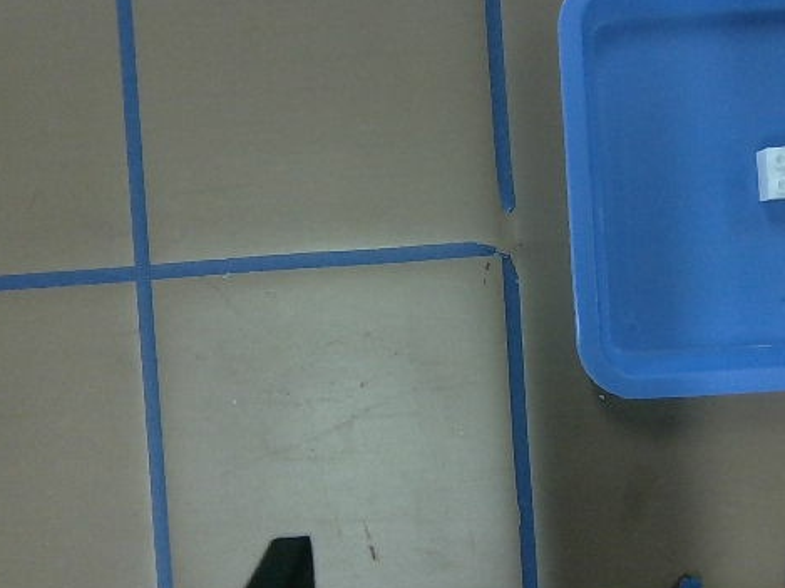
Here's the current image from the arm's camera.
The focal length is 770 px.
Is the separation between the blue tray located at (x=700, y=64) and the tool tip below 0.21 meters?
Nope.
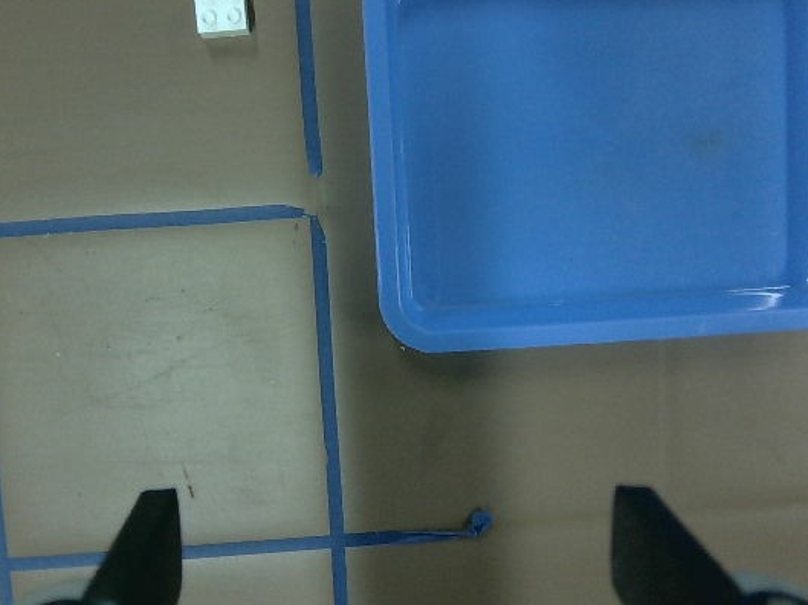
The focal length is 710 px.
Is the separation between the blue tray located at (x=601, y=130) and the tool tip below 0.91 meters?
Yep.
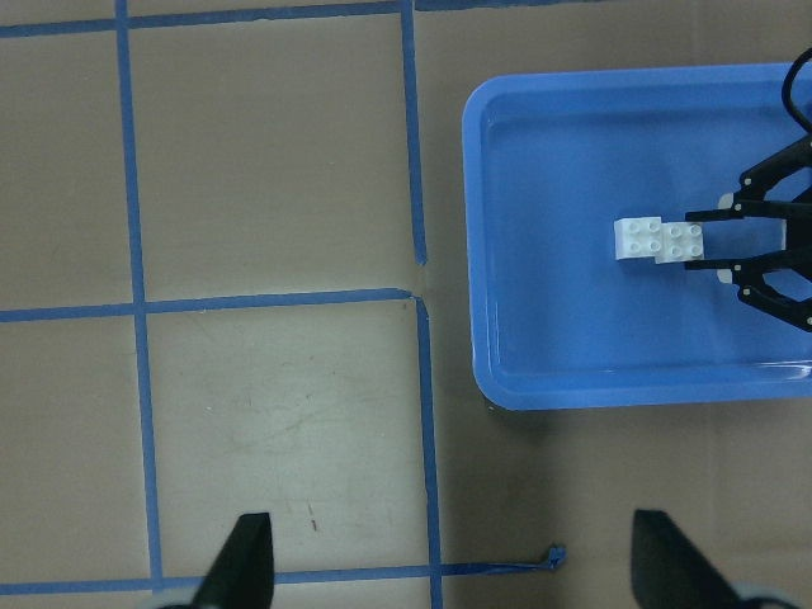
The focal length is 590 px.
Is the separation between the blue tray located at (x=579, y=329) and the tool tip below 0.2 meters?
Nope.
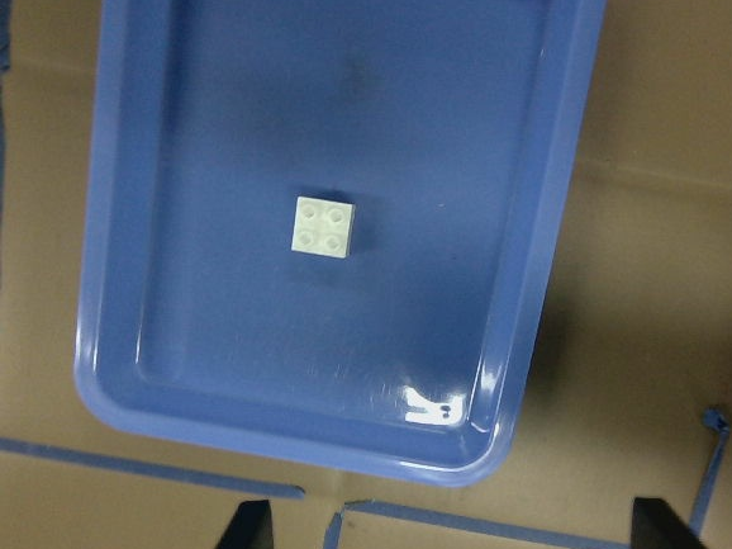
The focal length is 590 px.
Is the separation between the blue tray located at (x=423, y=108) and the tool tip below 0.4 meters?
Yep.
